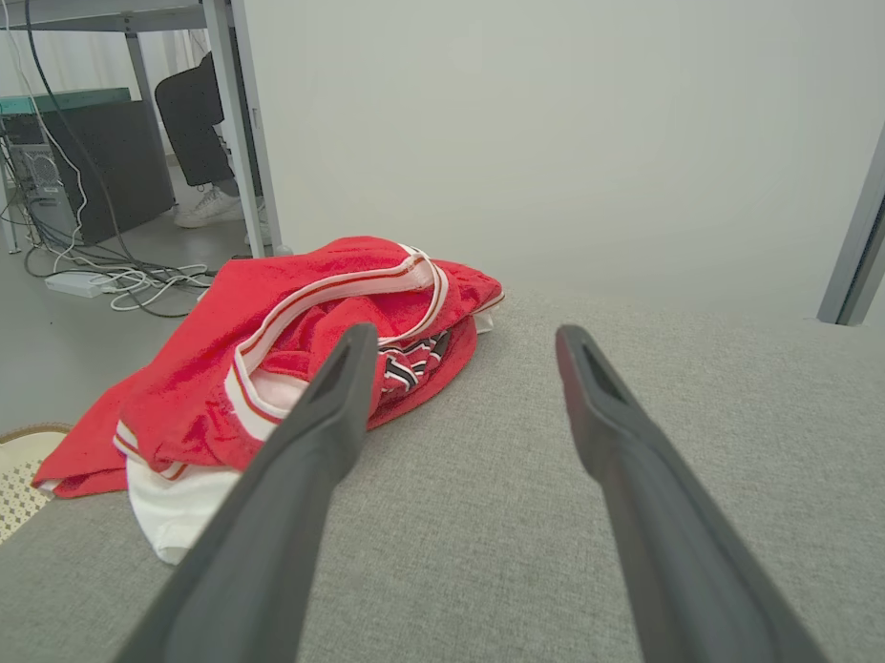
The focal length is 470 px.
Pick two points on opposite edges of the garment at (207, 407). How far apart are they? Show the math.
True size ≈ 26.3 cm
Edges: (68, 497), (437, 260)
Apparent size = sqrt((437 - 68)^2 + (497 - 260)^2) = 439 px
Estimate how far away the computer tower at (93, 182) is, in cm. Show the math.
True size ≈ 44.8 cm
Edges: (72, 108), (110, 237)
Apparent size = sqrt((110 - 72)^2 + (237 - 108)^2) = 134 px
Depth = focal length * true size / apparent size = 470 * 44.8 / 134 = 157.1 cm
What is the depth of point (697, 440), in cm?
27.8
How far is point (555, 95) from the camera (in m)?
0.69
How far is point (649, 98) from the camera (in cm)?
65.1
